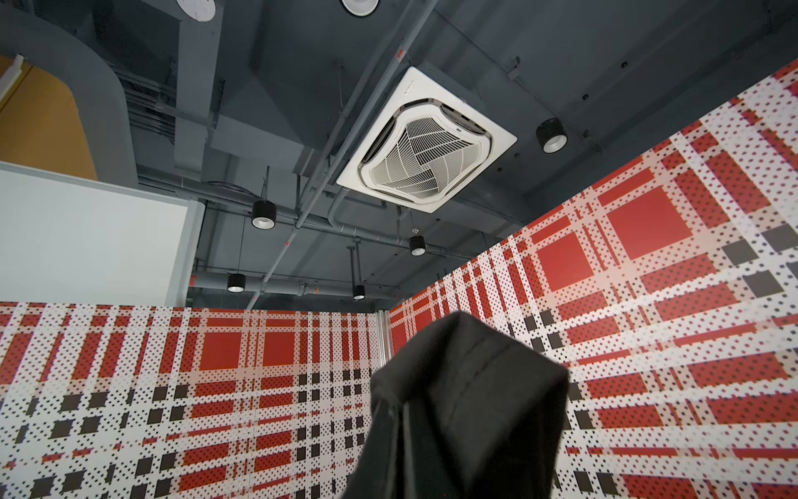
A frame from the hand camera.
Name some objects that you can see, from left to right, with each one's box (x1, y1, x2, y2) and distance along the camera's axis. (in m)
black ceiling light: [251, 200, 277, 230], 2.090 m
white ceiling air conditioner: [337, 67, 517, 213], 1.851 m
black ceiling light: [536, 118, 568, 153], 1.888 m

